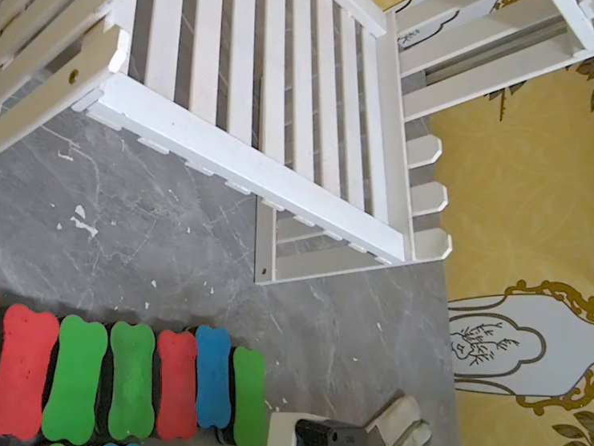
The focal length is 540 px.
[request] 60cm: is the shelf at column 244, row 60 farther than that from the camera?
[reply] no
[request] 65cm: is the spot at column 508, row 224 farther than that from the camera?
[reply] yes
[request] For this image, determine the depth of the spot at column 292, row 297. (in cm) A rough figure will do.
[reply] 56
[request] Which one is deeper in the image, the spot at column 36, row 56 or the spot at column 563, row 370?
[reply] spot at column 563, row 370
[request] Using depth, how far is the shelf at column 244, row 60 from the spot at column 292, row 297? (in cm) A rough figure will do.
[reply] 27
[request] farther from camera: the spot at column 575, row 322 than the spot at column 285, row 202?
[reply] yes
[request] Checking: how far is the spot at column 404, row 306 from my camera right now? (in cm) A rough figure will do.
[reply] 74
